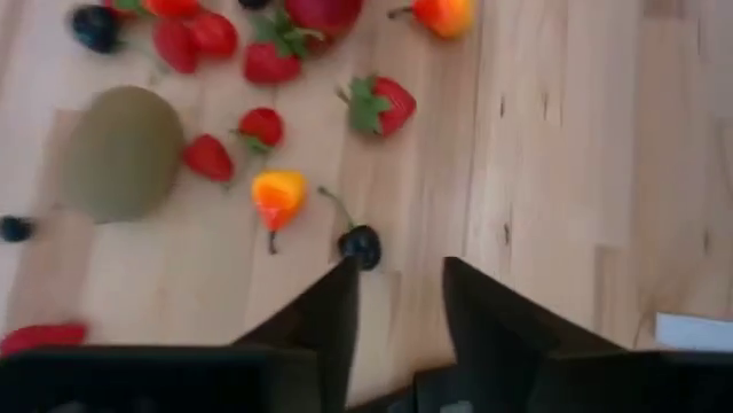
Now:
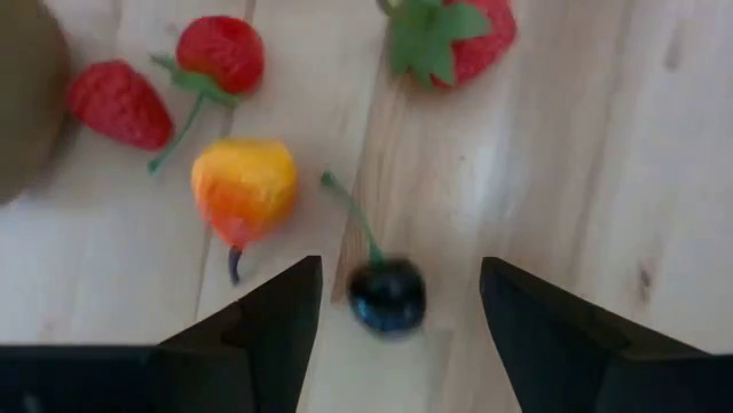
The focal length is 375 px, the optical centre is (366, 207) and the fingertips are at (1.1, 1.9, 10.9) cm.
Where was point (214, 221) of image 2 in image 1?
[264, 211]
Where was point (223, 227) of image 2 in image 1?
[269, 214]
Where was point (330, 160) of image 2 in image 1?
[322, 179]
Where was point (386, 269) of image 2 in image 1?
[357, 232]
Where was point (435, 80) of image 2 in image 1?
[375, 132]
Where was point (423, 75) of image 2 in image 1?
[369, 130]
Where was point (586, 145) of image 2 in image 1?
[464, 160]
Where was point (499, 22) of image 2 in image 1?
[401, 102]
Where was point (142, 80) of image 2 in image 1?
[219, 144]
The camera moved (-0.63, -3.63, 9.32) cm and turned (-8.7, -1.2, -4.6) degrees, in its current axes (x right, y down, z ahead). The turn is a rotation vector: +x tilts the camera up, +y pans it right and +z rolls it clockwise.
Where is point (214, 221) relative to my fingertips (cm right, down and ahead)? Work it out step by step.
Same point in image 1: (264, 211)
Lens distortion: small
Corrected for the turn = (264, 211) rotated by (8.7, 1.2, 4.6) degrees = (274, 146)
Disparity in y = 146 - 221 = -75 px
Pixels from centre = 146 - 207 = -61 px
Depth = (focal length × move down - pixels from centre × move ahead) / disparity = (375 × (-3.63) - (-61) × 9.32) / (-75) = (-1361.25 - (-568.52)) / (-75) = -792.73 / (-75) = 10.6 cm
Right of the camera = (x - centre x) × depth / focal length = (214 - 366) × 10.6 / 375 = -4.3 cm
Down from the camera = (y - centre y) × depth / focal length = (221 - 207) × 10.6 / 375 = 0.4 cm
Offset = (right, down, depth) - fingertips = (-4.3, 0.4, 10.6) - (1.1, 1.9, 10.9) = (-5.4, -1.5, -0.3) cm
If I closed now, would that point be between the fingertips? no
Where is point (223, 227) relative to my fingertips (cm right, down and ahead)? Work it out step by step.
Same point in image 1: (269, 214)
Lens distortion: small
Corrected for the turn = (269, 214) rotated by (8.7, 1.2, 4.6) degrees = (278, 149)
Disparity in y = 149 - 227 = -78 px
Pixels from centre = 149 - 207 = -58 px
Depth = (focal length × move down - pixels from centre × move ahead) / disparity = (375 × (-3.63) - (-58) × 9.32) / (-78) = (-1361.25 - (-540.56)) / (-78) = -820.69 / (-78) = 10.5 cm
Right of the camera = (x - centre x) × depth / focal length = (223 - 366) × 10.5 / 375 = -4.0 cm
Down from the camera = (y - centre y) × depth / focal length = (227 - 207) × 10.5 / 375 = 0.6 cm
Offset = (right, down, depth) - fingertips = (-4.0, 0.6, 10.5) - (1.1, 1.9, 10.9) = (-5.1, -1.3, -0.4) cm
If I closed now, would that point be between the fingertips? no
